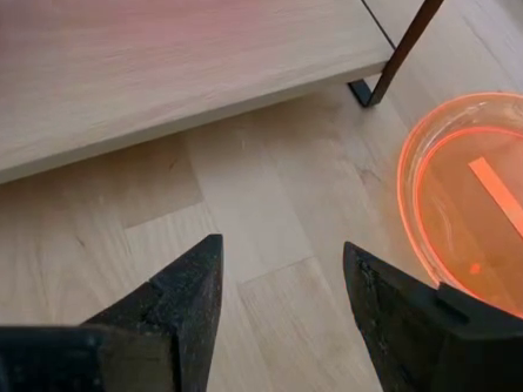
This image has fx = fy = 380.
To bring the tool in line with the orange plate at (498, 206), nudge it right.
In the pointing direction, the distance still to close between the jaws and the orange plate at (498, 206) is 11.1 centimeters.
